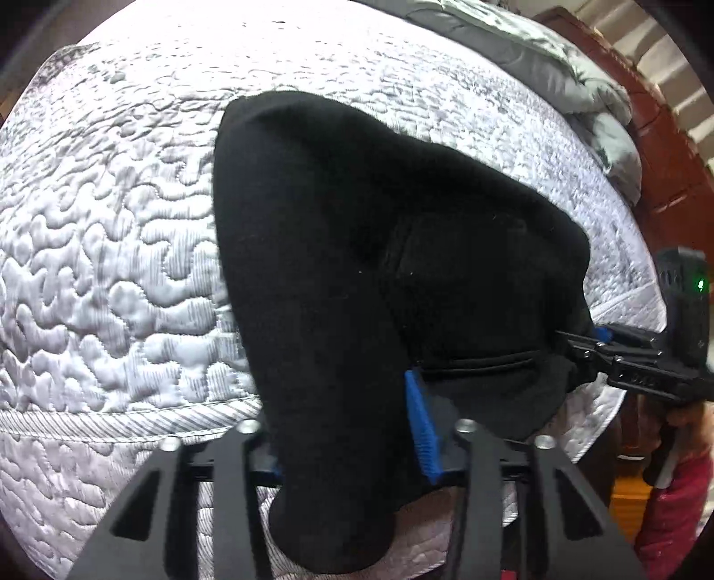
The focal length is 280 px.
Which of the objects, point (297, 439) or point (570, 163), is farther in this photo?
point (570, 163)

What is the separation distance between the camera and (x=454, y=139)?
245 mm

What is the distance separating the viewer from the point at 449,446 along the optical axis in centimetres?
7.2

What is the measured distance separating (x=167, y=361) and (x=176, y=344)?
1.1cm

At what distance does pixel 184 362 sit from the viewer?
118 mm

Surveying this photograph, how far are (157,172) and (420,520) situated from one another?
28.3cm

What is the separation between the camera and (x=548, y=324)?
0.566 feet

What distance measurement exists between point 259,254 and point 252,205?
22mm

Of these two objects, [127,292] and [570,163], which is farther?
[570,163]

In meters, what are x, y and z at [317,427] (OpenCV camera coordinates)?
(-0.013, 0.042, 0.086)

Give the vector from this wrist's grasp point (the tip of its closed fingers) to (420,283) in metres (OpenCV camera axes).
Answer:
(0.033, -0.045, 0.007)

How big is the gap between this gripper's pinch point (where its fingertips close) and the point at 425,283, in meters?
0.06

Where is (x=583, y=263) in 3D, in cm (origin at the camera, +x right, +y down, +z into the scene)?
(18.9, -3.3, 17.0)

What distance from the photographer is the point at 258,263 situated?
0.319 ft

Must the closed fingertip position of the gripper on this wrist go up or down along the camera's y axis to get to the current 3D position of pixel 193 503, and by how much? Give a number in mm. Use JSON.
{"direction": "down", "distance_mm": 22}

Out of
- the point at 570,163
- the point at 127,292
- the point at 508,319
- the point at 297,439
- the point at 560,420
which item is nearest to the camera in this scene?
the point at 297,439

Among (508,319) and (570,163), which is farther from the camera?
(570,163)

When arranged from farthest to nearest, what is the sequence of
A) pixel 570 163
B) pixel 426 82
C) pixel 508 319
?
1. pixel 570 163
2. pixel 426 82
3. pixel 508 319

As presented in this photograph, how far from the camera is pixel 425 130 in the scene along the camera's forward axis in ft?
0.76

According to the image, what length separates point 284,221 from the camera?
10.2cm

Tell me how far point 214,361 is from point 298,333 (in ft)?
0.21

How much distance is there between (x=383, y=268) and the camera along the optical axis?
0.447 feet

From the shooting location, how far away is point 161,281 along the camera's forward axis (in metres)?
0.12

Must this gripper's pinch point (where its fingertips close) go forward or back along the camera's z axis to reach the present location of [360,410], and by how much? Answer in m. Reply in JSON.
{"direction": "back", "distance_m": 0.033}

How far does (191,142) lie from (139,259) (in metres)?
0.10

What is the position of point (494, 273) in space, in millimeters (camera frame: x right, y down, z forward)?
(82, -18, 148)

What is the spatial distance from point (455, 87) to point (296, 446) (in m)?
0.49
